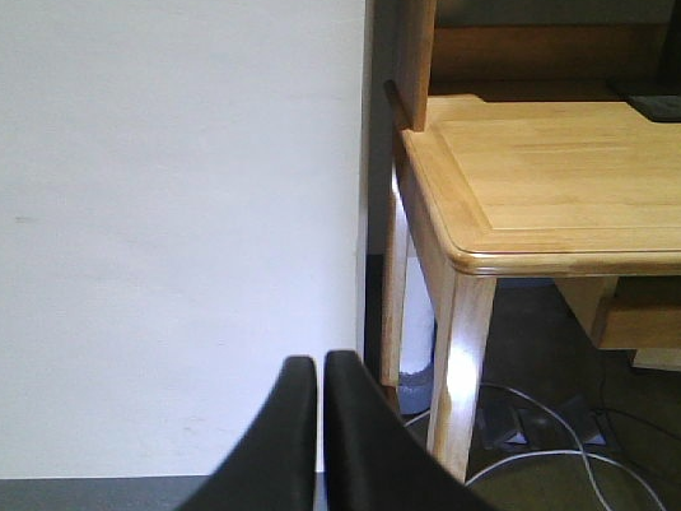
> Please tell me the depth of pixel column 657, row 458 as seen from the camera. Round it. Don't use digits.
Fifty-one inches
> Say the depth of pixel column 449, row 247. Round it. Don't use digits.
Twenty-two inches
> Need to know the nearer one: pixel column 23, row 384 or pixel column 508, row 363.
Pixel column 23, row 384
